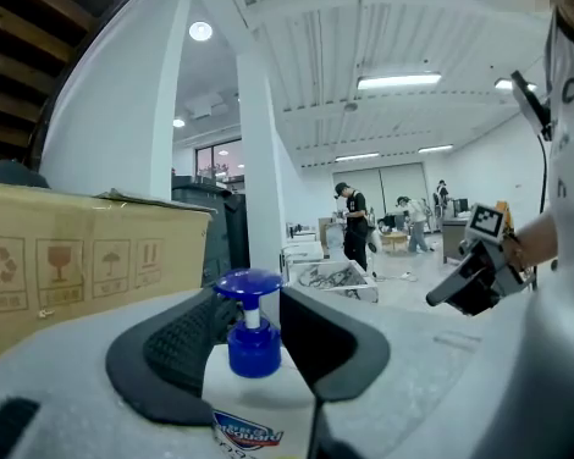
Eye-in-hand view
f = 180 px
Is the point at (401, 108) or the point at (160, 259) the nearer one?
The point at (160, 259) is nearer the lens.
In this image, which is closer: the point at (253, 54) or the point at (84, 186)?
The point at (84, 186) is closer.
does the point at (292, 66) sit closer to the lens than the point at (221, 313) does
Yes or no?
No.
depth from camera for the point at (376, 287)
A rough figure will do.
Around 69cm.
